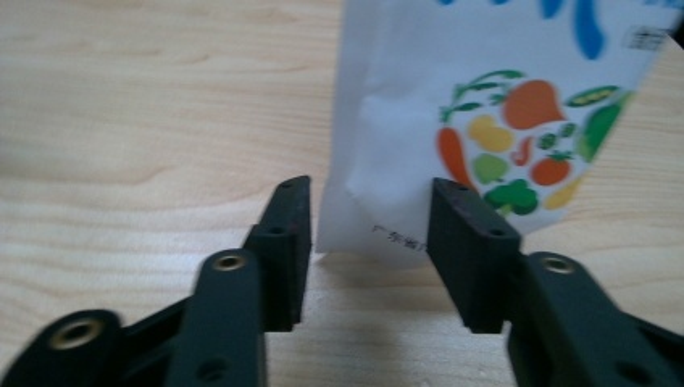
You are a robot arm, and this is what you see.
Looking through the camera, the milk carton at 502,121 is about 0.088 meters away.
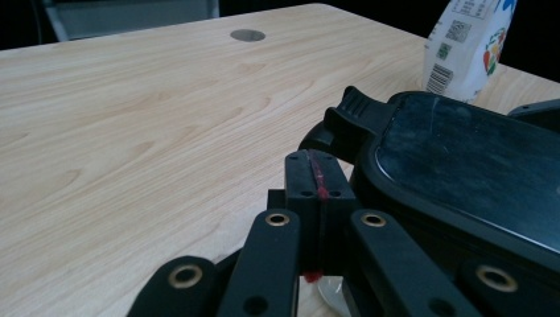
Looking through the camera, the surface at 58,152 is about 0.200 meters away.
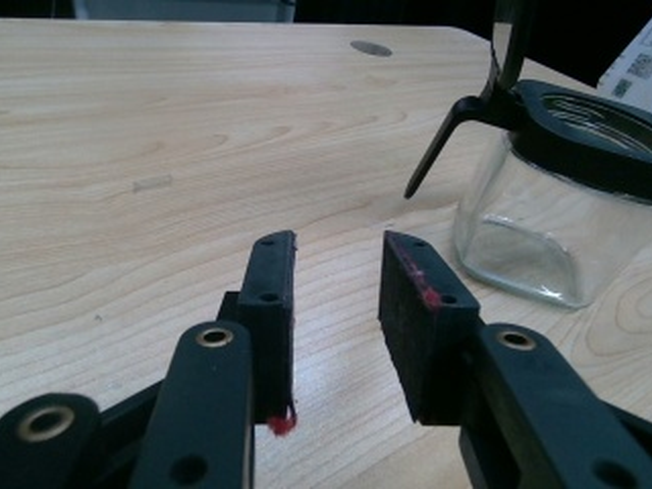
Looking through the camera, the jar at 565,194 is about 0.189 meters away.
